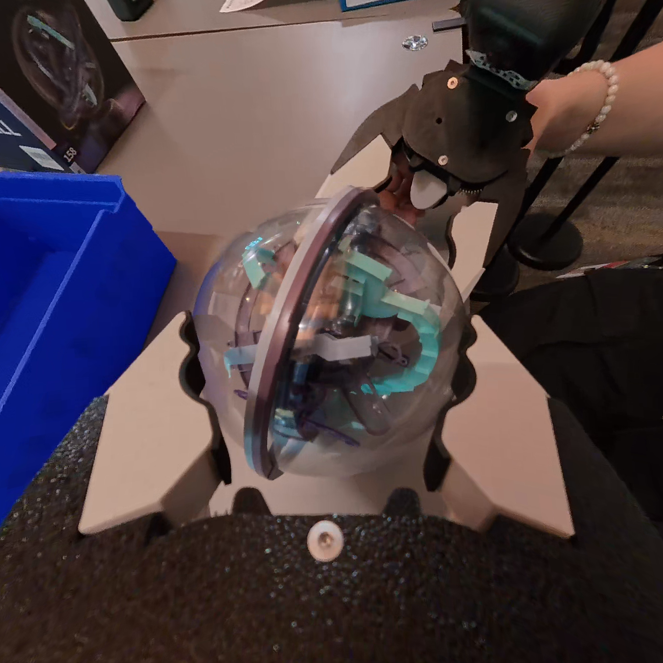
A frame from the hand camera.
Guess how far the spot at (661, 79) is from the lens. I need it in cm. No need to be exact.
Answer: 24
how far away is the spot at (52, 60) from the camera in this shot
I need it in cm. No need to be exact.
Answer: 34
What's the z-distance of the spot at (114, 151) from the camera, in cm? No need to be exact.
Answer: 42
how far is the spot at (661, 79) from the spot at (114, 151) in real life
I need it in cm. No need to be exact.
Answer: 60
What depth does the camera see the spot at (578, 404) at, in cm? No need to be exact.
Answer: 36
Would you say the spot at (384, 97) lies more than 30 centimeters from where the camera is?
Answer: yes
